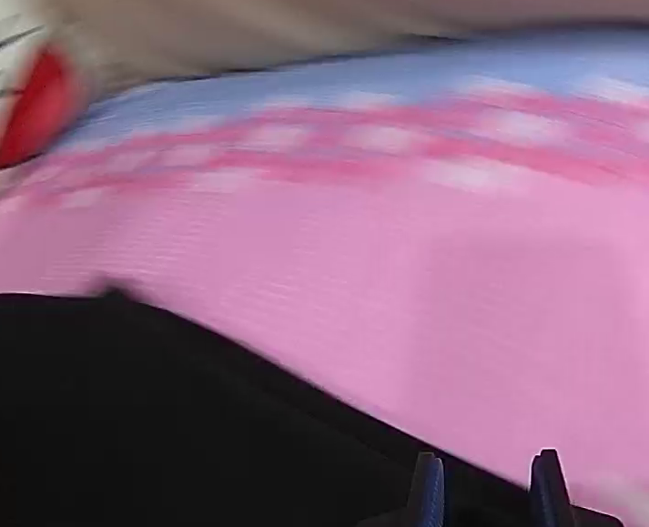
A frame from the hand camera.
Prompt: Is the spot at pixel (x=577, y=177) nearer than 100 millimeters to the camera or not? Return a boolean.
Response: false

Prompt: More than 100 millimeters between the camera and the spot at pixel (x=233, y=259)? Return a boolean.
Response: true

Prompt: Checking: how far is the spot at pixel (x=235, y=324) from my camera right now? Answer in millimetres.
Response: 290

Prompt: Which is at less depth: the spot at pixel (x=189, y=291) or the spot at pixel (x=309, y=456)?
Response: spot at pixel (x=309, y=456)

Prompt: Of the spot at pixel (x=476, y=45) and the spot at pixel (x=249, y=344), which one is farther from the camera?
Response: spot at pixel (x=476, y=45)

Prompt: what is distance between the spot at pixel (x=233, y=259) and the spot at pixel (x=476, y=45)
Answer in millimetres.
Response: 294

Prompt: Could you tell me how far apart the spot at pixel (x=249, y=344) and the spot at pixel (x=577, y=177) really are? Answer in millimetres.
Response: 192

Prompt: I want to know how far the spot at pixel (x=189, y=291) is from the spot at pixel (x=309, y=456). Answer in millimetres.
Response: 174

